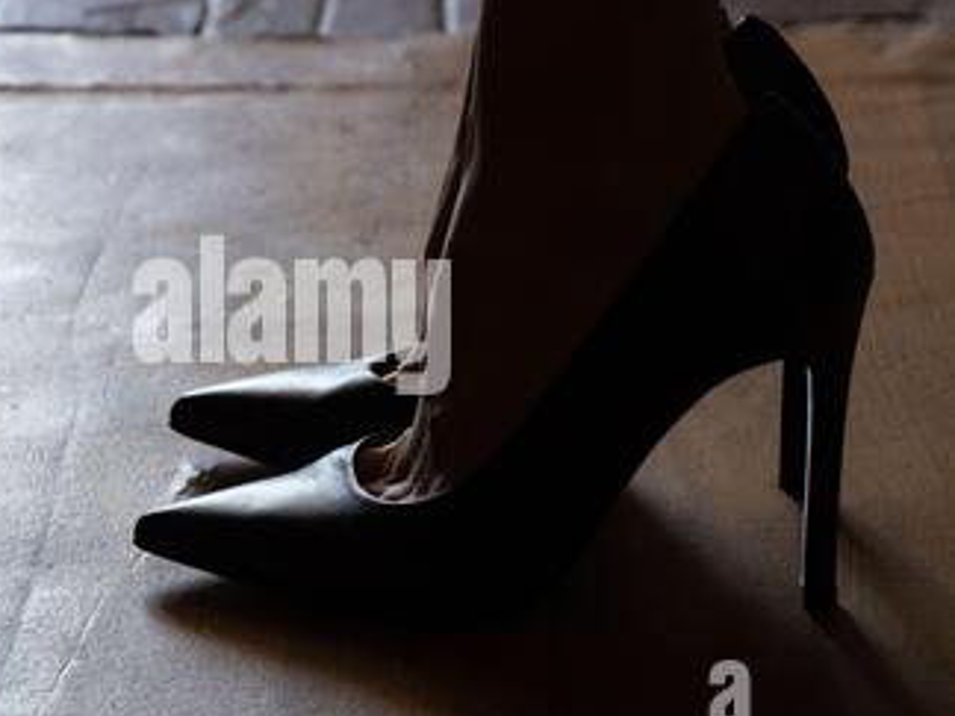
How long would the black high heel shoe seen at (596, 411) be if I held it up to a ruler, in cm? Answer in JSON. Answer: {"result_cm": 22.5}
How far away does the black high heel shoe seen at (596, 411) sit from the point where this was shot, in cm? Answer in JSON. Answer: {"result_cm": 109.3}
